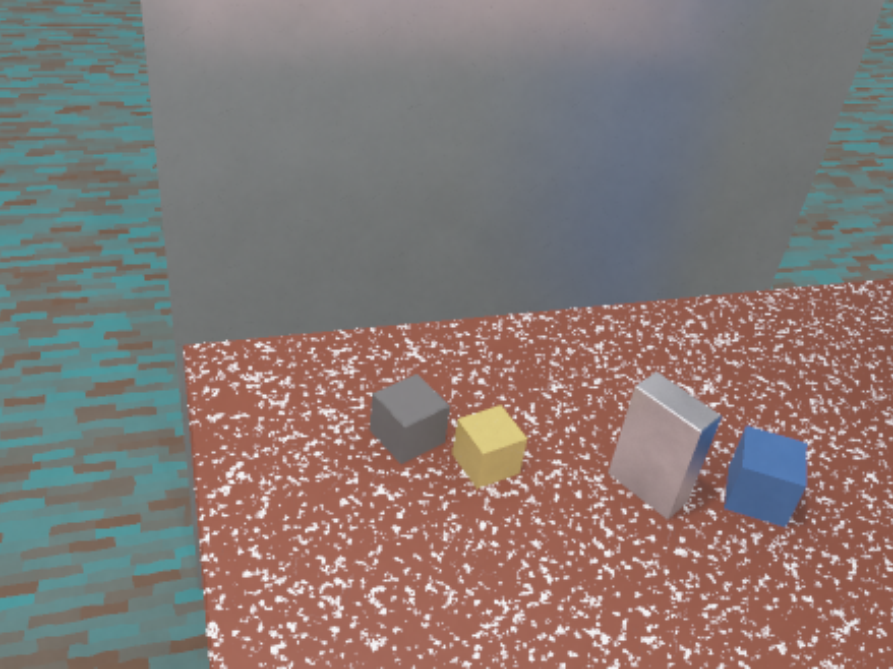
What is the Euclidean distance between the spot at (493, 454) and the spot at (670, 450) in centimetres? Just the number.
11.3
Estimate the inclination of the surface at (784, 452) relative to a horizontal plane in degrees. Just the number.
0
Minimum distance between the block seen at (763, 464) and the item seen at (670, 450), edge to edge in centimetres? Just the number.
2.5
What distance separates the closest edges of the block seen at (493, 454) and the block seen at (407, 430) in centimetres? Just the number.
1.1
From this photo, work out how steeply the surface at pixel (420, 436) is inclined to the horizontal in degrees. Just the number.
90
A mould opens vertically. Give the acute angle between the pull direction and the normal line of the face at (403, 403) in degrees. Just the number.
1
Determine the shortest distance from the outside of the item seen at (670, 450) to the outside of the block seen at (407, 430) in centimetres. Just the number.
11.5
